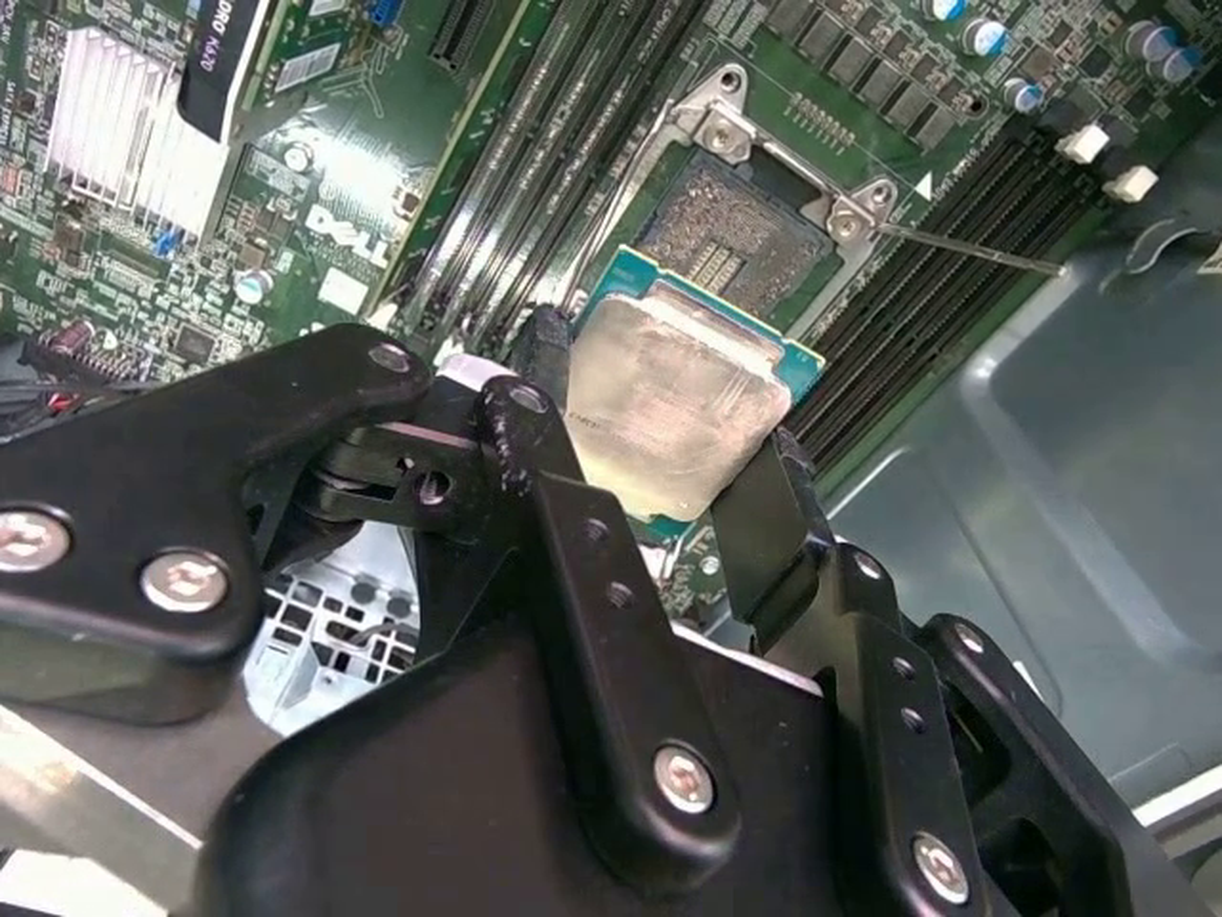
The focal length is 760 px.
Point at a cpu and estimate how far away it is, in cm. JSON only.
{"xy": [678, 409], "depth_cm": 14.4}
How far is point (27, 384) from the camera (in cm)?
25.5
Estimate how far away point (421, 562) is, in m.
0.107
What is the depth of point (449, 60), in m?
0.202
